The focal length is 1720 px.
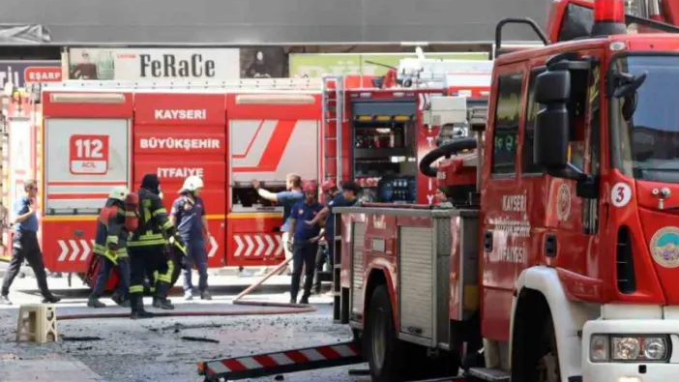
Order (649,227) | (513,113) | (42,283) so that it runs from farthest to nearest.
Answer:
(42,283)
(513,113)
(649,227)

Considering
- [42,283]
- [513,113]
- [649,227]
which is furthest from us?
[42,283]

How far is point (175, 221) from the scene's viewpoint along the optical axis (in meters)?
23.4

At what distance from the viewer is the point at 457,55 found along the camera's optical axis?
3247 centimetres

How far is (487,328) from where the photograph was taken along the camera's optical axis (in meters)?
10.7

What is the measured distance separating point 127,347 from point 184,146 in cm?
887

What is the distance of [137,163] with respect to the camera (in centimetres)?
2535

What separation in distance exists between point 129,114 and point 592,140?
16.7 meters

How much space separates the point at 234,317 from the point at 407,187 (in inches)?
187

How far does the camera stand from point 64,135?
24992 mm

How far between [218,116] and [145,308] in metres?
4.63

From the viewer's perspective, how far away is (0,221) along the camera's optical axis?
2751 centimetres

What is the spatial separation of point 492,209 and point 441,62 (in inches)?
572

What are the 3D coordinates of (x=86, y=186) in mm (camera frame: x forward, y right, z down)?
(24868, -3640, -69)

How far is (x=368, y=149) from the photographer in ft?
81.9

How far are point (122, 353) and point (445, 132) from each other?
3.86m

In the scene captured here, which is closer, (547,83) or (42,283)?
(547,83)

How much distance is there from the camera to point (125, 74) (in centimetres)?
3403

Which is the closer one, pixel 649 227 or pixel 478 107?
pixel 649 227

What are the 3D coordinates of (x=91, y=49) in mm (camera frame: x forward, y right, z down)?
(34460, -4945, -2816)

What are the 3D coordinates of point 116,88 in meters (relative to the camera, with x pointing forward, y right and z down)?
(25.65, -3.31, -1.52)

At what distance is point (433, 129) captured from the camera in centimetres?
2189

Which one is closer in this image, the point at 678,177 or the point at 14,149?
the point at 678,177
